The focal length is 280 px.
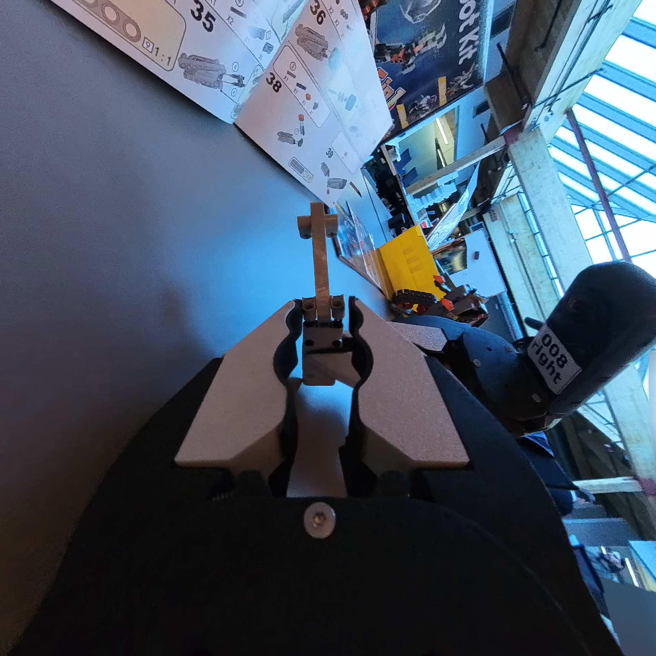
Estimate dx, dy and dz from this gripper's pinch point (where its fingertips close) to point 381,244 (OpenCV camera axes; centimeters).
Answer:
(14.4, -20.9, 58.1)

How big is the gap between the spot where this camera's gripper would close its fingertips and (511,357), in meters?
0.149

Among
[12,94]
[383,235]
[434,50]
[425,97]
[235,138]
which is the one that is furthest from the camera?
[383,235]

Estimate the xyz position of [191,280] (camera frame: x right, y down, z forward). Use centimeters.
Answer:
(-6.9, -2.4, 13.8)

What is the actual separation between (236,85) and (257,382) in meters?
0.208

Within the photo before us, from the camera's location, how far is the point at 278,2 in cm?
16.6

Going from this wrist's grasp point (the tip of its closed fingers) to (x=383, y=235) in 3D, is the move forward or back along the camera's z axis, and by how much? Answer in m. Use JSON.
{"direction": "forward", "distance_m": 0.694}

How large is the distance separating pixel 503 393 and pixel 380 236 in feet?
2.252

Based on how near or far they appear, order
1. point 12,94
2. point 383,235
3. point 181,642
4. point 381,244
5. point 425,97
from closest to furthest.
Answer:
point 181,642 → point 12,94 → point 425,97 → point 381,244 → point 383,235

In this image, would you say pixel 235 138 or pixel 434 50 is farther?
pixel 434 50

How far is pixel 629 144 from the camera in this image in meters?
4.988

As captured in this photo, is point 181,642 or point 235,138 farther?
point 235,138

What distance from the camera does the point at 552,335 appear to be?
0.178 metres

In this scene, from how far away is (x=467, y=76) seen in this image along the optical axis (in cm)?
31.2

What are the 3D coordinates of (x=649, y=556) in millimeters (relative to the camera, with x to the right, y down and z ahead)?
(4708, 3348, 4028)

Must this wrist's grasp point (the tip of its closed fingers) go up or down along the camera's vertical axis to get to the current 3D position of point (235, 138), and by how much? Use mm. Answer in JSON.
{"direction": "up", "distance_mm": 140}

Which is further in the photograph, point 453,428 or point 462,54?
point 462,54

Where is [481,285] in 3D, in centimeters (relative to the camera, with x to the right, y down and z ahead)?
(204.4, -56.0, 365.5)

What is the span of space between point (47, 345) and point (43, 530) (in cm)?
4.9

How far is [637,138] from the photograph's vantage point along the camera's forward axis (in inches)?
189.66

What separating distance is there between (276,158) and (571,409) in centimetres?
31.6

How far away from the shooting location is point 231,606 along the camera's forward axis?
4.1cm

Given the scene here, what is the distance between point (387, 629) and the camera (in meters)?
0.039

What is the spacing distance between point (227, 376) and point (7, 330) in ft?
0.197

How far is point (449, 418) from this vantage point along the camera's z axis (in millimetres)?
73

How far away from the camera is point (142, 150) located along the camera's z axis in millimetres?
138

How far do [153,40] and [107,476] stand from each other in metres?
0.202
